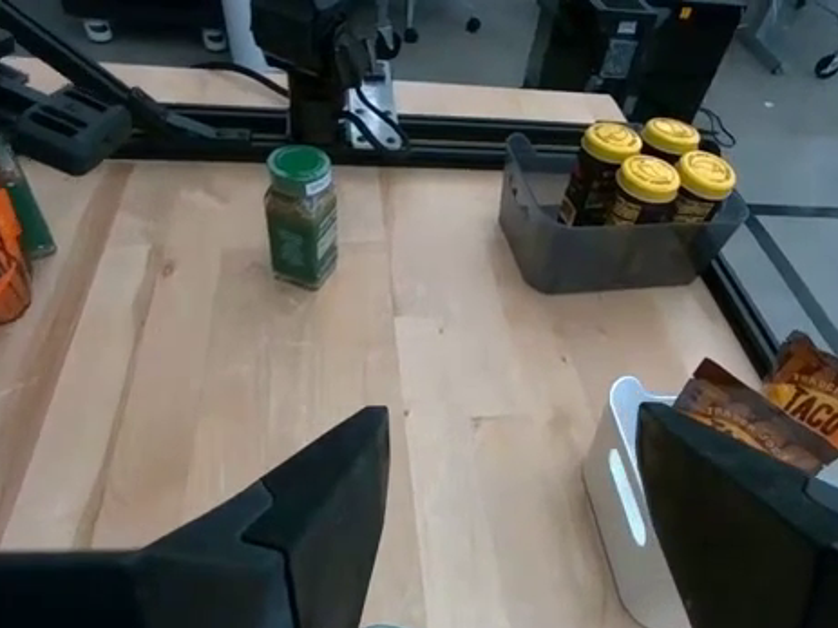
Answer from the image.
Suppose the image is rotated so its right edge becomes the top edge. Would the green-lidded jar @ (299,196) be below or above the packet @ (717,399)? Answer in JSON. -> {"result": "below"}
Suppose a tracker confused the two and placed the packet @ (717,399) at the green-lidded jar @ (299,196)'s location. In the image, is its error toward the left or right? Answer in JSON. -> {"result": "left"}
